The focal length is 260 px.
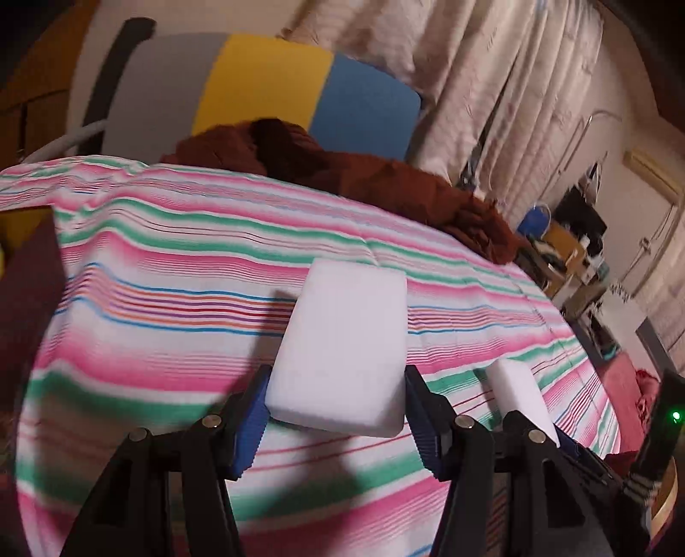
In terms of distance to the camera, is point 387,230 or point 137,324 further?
point 387,230

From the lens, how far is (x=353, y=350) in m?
0.118

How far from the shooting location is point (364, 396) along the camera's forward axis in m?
0.105

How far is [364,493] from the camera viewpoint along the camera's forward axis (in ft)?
0.336

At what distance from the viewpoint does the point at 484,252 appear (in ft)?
1.495

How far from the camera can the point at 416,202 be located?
43.8 cm

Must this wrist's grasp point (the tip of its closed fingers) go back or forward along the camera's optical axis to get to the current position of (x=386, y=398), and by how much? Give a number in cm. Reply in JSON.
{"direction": "back", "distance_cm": 2.5}

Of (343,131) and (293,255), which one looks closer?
(293,255)

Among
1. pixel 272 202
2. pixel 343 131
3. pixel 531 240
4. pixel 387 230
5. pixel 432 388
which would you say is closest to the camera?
pixel 432 388

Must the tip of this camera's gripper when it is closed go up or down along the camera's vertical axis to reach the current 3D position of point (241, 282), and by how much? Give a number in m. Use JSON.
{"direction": "up", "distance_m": 0.046}

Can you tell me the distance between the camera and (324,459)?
0.111 m

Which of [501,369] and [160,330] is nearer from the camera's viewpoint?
[160,330]

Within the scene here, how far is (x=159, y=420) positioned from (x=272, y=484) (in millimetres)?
59

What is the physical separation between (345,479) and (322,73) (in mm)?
976

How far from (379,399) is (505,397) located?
0.473ft

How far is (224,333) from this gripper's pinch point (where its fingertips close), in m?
0.068

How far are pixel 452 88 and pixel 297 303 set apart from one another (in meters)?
1.098

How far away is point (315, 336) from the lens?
12.2 centimetres

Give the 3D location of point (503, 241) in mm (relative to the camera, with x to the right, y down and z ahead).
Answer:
(332, -117, 440)

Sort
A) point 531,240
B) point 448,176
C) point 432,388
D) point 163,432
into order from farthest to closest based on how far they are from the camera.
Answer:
point 531,240 > point 448,176 > point 432,388 > point 163,432

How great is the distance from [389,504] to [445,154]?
1.184 metres

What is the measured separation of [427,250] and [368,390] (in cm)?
30.0

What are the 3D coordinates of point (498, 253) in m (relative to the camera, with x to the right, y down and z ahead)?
(0.330, -0.093, 0.458)

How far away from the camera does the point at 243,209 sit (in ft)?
0.827

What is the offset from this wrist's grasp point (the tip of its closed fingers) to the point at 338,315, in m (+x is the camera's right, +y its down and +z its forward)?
(0.001, -0.027, 0.002)

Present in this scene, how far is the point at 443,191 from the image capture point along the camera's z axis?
1.467 ft

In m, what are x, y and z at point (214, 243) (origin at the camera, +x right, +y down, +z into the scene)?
(-0.100, -0.046, 0.196)
